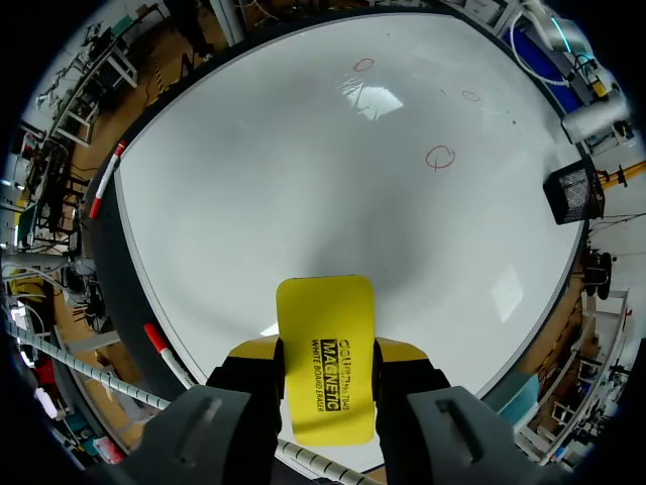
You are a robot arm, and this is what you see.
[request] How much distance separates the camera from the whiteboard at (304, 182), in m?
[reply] approximately 0.187 m
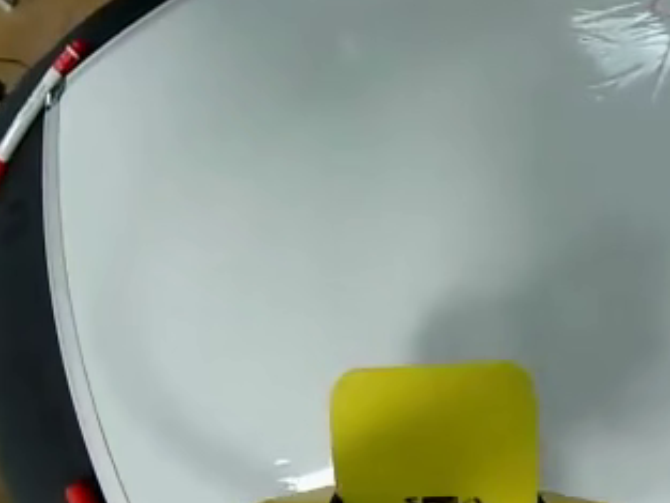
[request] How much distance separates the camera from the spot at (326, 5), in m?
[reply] approximately 0.223 m
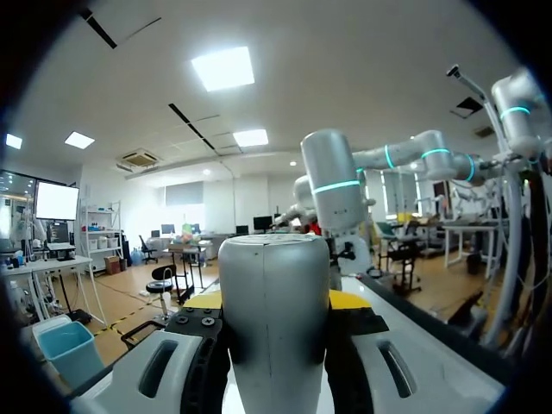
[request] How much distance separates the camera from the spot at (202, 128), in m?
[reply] approximately 2.660 m
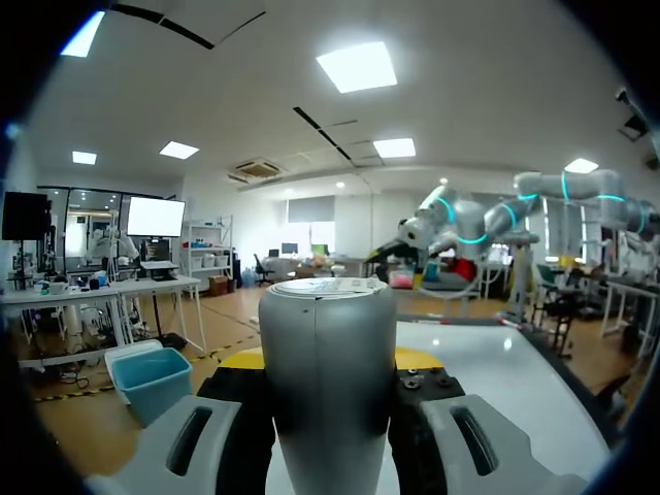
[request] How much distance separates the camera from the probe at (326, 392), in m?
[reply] approximately 0.064 m
